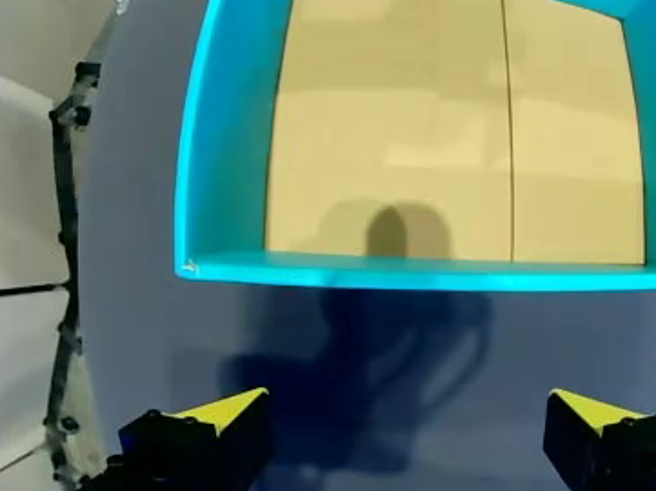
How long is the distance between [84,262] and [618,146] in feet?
1.877

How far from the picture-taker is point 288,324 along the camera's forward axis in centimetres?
33.3

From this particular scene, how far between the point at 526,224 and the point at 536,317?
0.084 meters

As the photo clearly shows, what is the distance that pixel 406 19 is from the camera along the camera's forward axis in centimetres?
31.6

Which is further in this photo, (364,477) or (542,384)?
(364,477)

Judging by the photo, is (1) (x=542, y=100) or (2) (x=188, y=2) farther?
(2) (x=188, y=2)

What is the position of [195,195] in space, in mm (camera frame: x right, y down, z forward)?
(-75, -27, 204)

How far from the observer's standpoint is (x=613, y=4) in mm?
260

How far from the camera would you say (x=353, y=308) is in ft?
1.063

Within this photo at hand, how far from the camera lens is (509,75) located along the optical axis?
0.985ft

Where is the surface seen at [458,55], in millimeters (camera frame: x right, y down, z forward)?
(112, -177, 308)

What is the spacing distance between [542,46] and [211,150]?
1.026 ft

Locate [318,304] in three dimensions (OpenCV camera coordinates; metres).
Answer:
(-0.008, 0.050, 0.329)

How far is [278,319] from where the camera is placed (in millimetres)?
334

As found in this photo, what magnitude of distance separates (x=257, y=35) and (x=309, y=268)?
7.75 inches

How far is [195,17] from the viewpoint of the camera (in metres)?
0.358

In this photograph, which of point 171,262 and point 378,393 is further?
point 171,262

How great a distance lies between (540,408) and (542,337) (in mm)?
71

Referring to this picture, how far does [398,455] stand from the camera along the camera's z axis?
1.037 ft

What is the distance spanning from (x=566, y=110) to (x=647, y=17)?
148 mm

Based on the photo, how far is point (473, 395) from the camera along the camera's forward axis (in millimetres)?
306
